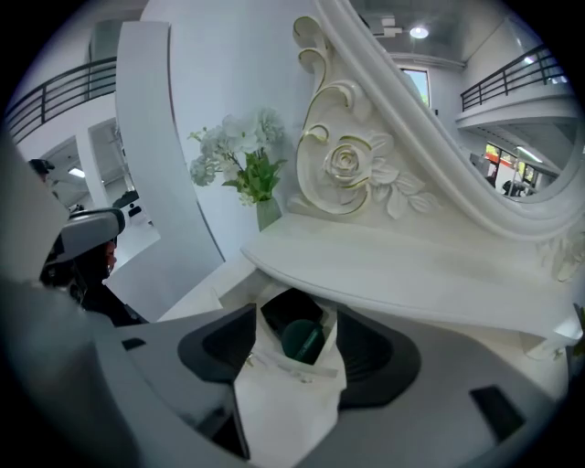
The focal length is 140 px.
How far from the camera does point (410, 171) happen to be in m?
0.131

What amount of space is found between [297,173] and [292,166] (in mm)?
41

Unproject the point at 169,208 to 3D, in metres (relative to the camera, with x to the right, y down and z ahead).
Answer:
(-0.593, -0.137, 0.516)

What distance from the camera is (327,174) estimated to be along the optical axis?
0.585 feet

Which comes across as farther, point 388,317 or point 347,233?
point 347,233

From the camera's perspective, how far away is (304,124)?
0.547ft

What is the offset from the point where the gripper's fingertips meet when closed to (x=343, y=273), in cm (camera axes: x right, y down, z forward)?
(6.0, -1.4, 3.6)

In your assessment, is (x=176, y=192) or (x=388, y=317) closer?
(x=388, y=317)

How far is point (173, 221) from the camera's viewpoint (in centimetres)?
54.5

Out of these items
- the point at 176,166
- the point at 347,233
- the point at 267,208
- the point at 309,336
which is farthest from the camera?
the point at 176,166

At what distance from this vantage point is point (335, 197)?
206 millimetres

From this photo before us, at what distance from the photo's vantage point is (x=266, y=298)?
21.7cm

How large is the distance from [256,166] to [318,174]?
0.098m

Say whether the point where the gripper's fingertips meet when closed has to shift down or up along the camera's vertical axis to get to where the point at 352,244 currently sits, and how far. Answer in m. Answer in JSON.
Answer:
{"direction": "up", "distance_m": 0.044}

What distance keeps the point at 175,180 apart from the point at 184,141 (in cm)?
18.5

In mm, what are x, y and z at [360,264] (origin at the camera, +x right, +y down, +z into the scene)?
(76, 31, 149)

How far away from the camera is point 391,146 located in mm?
128

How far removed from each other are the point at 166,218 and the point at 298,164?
0.689 m

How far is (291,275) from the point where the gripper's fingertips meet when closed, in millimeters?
45

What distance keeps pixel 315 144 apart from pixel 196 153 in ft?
1.725

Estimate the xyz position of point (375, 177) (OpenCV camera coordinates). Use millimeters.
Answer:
(107, -79, 159)

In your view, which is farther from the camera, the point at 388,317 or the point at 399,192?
the point at 399,192

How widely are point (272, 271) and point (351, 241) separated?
4.47 inches

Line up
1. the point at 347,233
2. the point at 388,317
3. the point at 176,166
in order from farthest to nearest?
the point at 176,166, the point at 347,233, the point at 388,317

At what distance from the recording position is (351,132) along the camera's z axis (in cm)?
14.3

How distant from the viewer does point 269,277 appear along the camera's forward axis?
0.752 feet

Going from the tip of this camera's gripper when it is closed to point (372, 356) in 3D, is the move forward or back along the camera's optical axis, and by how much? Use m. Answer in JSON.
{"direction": "back", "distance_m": 0.049}
